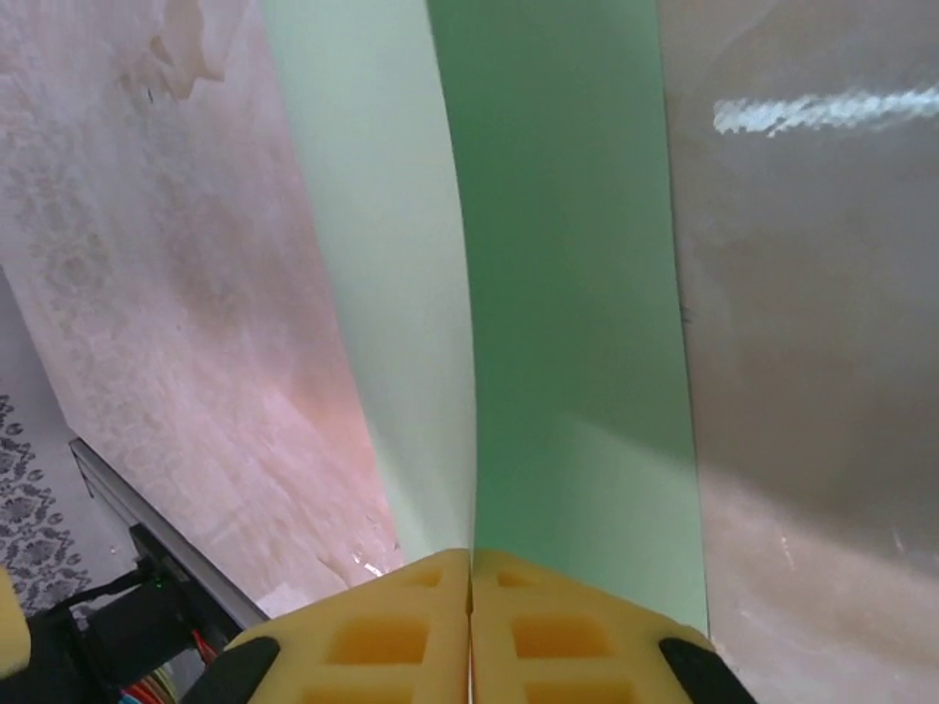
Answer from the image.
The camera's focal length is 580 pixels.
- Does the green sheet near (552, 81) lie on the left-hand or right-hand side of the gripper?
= right
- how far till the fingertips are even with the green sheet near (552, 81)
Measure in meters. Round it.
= 0.03
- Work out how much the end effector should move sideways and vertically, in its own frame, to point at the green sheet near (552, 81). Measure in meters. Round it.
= 0.01 to the right; 0.07 up
